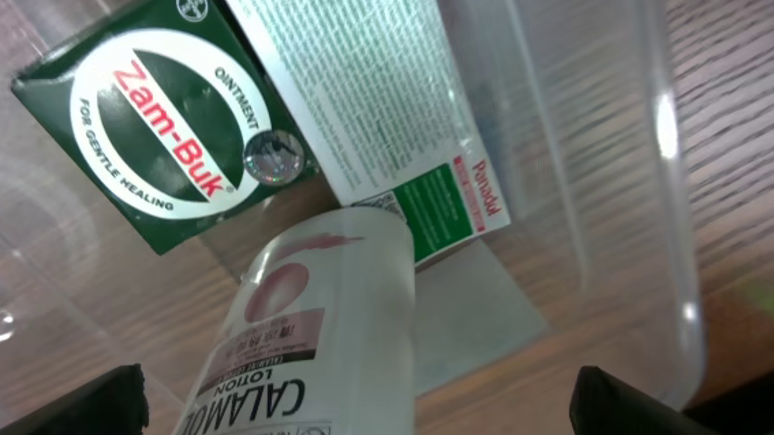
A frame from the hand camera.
### Check whether the container at x=58, y=304 sits less than 200 millimeters away from the jaw tips.
yes

### If I wanted my jaws lined up with the white bottle, how far would I slide sideways (mm)? Use signs: + is right.
-10

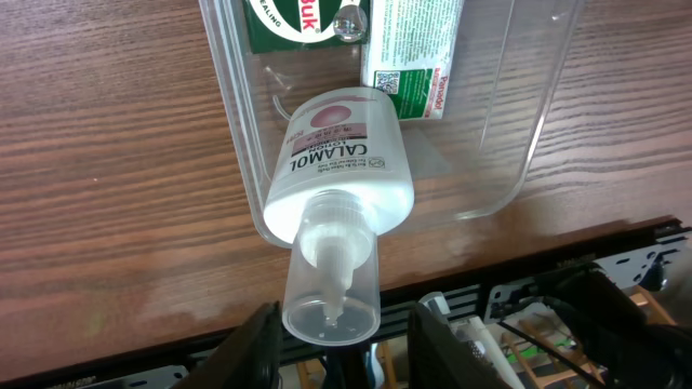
### Check whether the container at x=469, y=149 sits less than 100 millimeters away from the jaw tips.
no

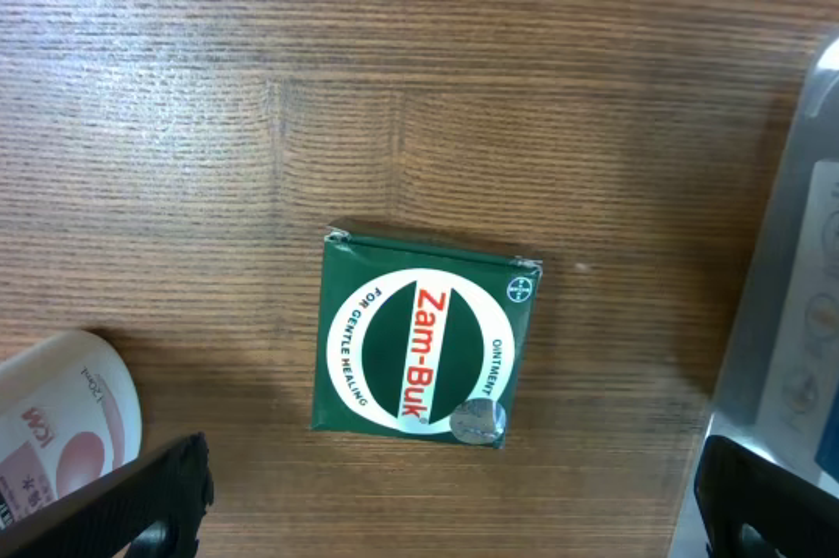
### Check whether the white bottle sits less than 70 millimeters away from the jaw tips.
no

